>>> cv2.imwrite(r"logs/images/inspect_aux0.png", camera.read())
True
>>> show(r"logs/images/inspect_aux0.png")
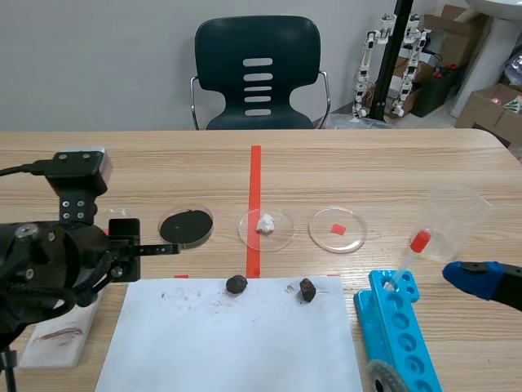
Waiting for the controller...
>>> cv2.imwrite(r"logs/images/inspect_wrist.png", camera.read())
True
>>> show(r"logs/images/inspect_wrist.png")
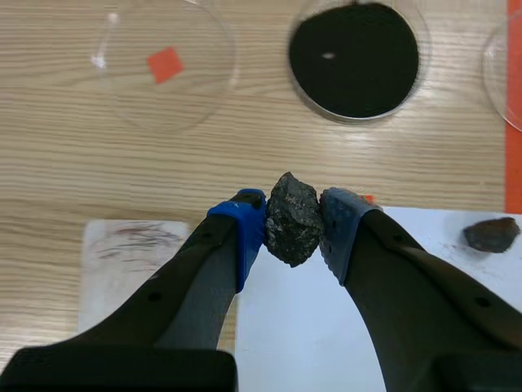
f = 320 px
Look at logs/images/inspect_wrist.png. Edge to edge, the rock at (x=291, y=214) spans 0.025 meters.
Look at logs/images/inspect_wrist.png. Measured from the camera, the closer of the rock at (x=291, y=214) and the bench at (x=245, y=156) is the rock.
